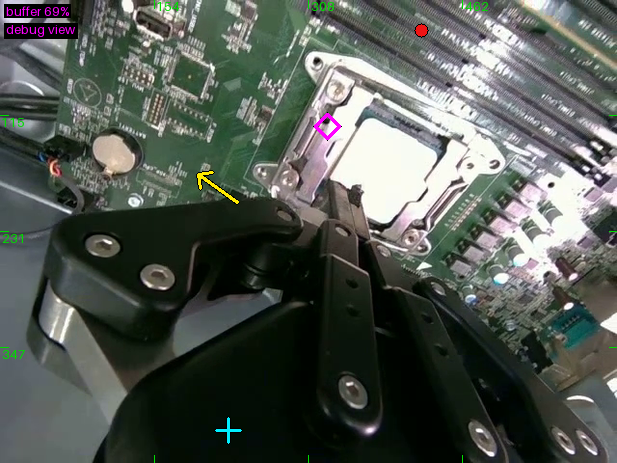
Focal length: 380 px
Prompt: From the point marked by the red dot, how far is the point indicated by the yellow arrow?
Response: Roughly 118 mm.

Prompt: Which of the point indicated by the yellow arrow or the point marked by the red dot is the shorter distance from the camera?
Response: The nearer one is the point marked by the red dot.

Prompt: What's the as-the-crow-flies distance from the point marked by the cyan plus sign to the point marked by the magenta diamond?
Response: The distance is about 133 mm.

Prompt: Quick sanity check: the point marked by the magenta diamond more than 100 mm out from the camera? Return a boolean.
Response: true

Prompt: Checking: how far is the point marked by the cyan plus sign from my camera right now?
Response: Roughly 57 mm from the viewpoint.

